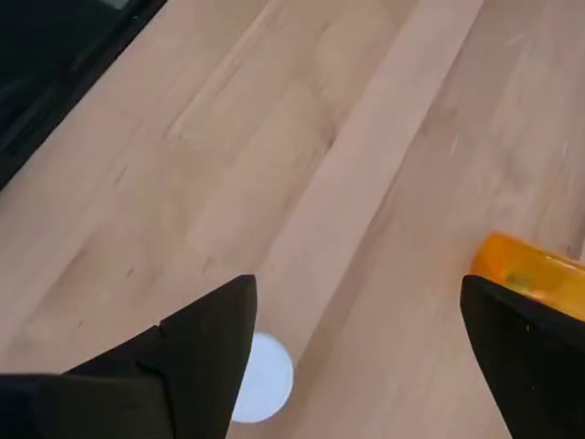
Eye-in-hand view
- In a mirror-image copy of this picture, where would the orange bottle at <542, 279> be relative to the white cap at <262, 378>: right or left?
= left
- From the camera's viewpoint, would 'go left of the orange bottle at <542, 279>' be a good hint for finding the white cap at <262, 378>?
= yes
